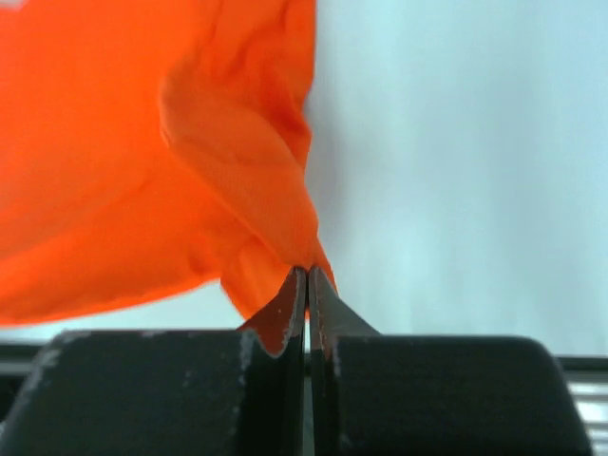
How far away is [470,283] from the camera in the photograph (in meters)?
0.381

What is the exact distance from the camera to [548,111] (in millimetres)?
340

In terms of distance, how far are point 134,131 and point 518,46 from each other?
14.34 inches

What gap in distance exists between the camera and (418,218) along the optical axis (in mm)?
381

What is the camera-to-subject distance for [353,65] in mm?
368

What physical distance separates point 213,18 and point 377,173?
0.679 ft

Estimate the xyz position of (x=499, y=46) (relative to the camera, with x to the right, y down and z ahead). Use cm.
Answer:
(18.2, -17.8, 34.0)

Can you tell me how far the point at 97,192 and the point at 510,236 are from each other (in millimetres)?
403

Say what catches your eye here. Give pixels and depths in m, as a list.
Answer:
- cloth [143,161]: 0.334 m

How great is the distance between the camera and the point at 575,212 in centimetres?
34.9

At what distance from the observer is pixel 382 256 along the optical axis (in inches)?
15.56

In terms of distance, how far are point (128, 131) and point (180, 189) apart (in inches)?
2.92

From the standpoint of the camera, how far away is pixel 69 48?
322mm

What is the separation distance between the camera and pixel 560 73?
1.093 feet

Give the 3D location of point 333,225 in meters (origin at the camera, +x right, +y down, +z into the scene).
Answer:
(0.030, -0.009, 0.400)
